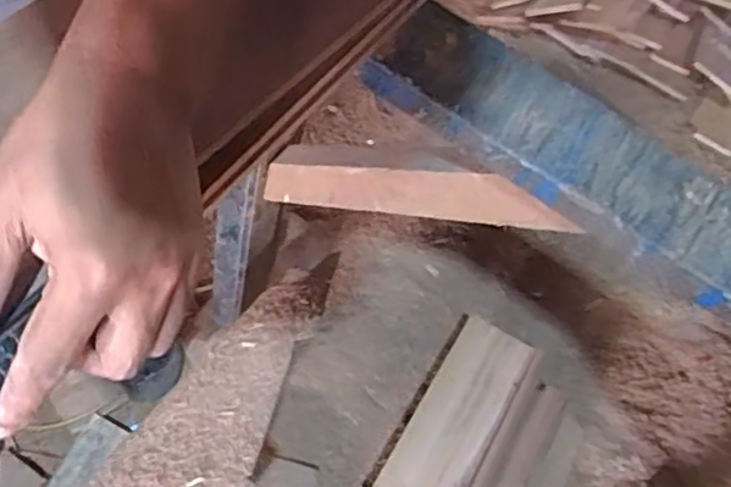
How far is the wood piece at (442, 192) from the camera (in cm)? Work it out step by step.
Edge pixels: (263, 196), (581, 230)
Real size ≈ 27.7 cm
Size in pixels = √((581 − 263)² + (230 − 196)²) = 320 px
Focal length ≈ 720 px
Distance from the camera = focal length × real size ÷ size in pixels = 720 × 27.7 ÷ 320 = 62.3 cm
